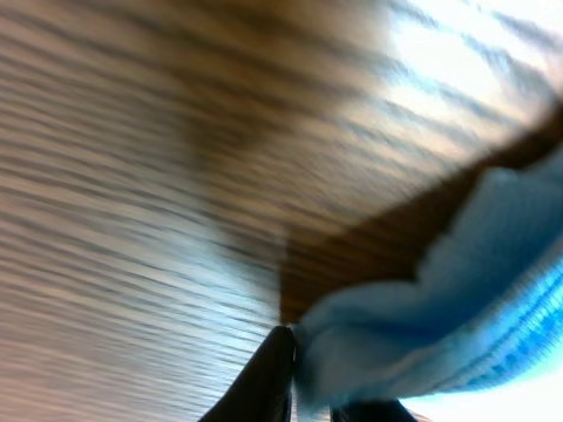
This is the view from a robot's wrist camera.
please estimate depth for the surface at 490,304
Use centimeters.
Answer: approx. 8.4 centimeters
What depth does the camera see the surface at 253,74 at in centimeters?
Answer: approx. 7.2 centimeters
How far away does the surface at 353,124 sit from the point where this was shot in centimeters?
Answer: approx. 7.5 centimeters
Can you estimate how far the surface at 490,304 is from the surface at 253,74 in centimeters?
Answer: approx. 7.2 centimeters
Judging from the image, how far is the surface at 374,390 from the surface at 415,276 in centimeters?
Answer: approx. 3.4 centimeters
